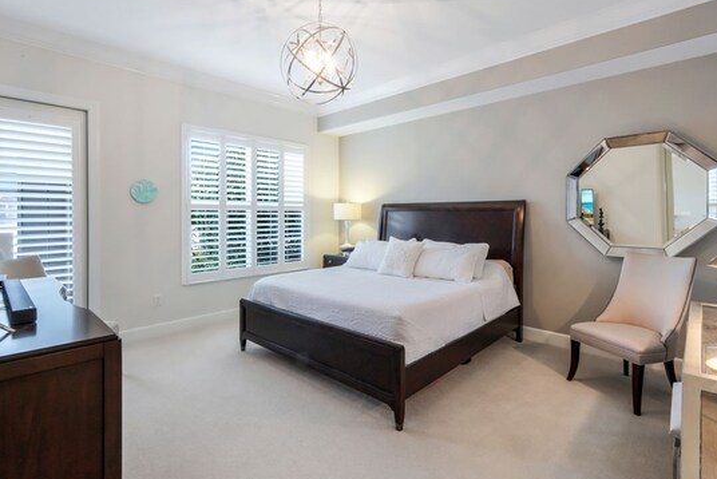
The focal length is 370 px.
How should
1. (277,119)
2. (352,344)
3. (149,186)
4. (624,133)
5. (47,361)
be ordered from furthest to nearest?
1. (277,119)
2. (149,186)
3. (624,133)
4. (352,344)
5. (47,361)

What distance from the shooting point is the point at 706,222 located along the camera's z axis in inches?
115

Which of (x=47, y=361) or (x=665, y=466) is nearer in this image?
(x=47, y=361)

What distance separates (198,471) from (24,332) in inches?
46.5

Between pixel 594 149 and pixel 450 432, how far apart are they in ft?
9.36

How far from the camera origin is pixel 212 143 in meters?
4.37

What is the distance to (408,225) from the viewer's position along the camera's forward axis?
4794mm

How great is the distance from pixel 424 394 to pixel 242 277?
9.32 ft

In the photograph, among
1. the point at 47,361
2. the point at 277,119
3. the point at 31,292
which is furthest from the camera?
the point at 277,119

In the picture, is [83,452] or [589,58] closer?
[83,452]

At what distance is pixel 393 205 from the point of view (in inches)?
197

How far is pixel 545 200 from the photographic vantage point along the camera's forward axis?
3.80 metres

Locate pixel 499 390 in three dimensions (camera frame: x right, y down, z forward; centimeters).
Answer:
(107, 114, 284)

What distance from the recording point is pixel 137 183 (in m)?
3.82

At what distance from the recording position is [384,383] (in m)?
2.44

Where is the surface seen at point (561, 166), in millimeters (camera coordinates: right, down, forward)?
(2031, -733, 3668)

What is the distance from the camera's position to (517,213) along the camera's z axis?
3900mm

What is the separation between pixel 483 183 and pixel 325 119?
2.53 m

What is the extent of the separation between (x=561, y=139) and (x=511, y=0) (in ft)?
4.91

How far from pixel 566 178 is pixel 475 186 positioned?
3.17 ft

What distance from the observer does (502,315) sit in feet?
11.6

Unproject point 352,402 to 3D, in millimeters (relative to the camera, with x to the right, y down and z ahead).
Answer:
(-41, 1150, 2669)

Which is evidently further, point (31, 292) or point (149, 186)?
point (149, 186)
